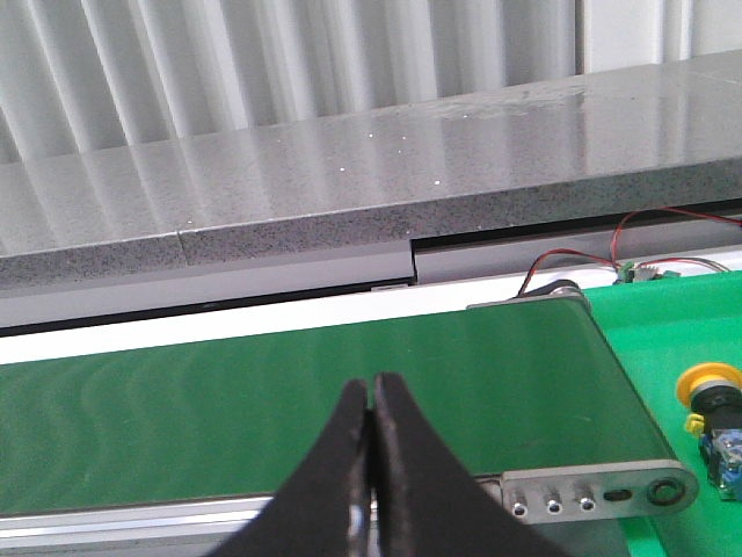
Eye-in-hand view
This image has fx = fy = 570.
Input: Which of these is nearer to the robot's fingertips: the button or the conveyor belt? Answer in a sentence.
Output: From the fingertips, the nearer of the button and the conveyor belt is the conveyor belt.
